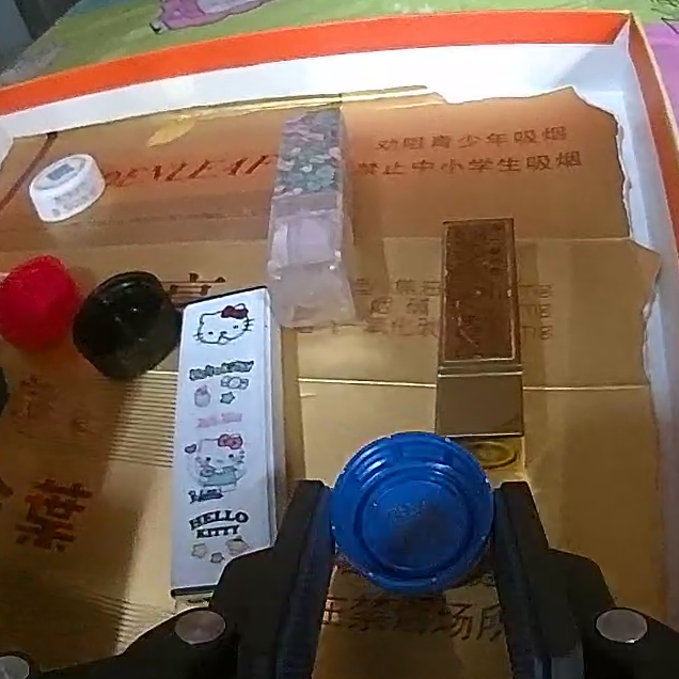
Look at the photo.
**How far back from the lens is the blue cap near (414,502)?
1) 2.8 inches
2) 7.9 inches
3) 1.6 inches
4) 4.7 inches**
4) 4.7 inches

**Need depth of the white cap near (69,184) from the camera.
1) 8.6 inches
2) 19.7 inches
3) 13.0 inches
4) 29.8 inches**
1) 8.6 inches

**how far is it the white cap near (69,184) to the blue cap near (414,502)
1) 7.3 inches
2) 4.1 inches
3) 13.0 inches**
1) 7.3 inches

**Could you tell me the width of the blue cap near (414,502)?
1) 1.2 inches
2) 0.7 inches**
1) 1.2 inches

